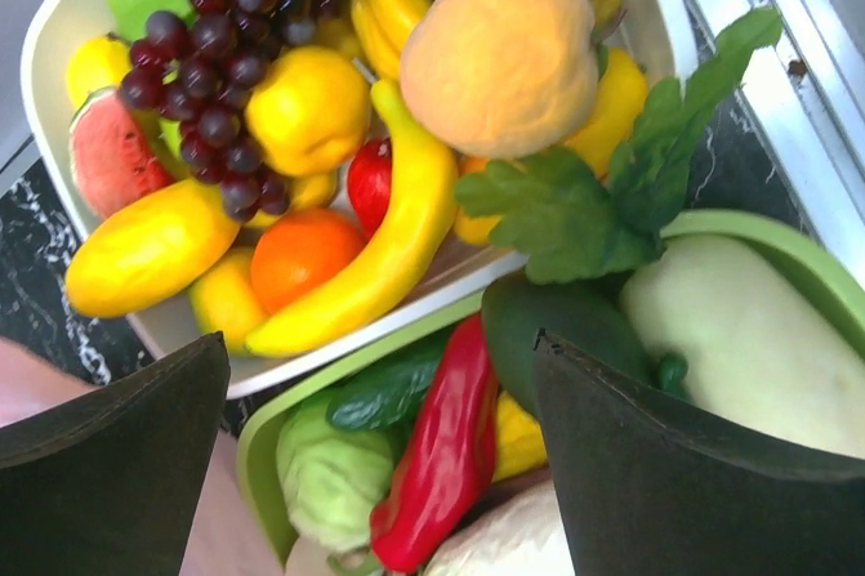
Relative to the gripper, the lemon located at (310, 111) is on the left.
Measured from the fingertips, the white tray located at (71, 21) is 33 cm away.
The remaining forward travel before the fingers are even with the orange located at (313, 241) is 14 cm.
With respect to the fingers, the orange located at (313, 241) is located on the left.
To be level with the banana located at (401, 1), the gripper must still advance 18 cm.
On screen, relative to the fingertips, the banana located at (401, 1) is higher.
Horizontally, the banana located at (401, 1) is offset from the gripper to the right.
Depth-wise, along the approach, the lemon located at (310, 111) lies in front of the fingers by 17 cm.
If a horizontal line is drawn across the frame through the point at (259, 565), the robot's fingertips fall above it.
